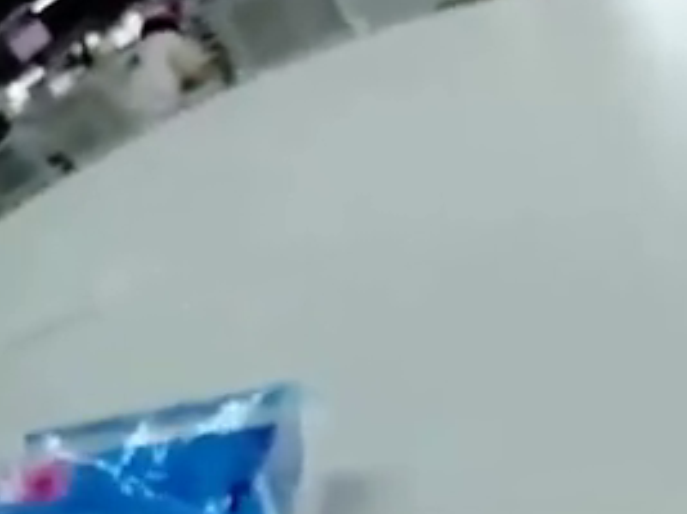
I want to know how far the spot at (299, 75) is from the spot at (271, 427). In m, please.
Roughly 0.660 m in a straight line.
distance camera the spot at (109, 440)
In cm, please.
16.3 cm, roughly.
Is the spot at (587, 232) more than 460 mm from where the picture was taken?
No
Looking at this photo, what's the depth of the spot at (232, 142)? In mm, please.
The depth is 564 mm.
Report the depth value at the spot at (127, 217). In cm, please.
The camera is 51.2 cm from the spot at (127, 217).
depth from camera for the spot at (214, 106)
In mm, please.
It's roughly 806 mm from the lens.
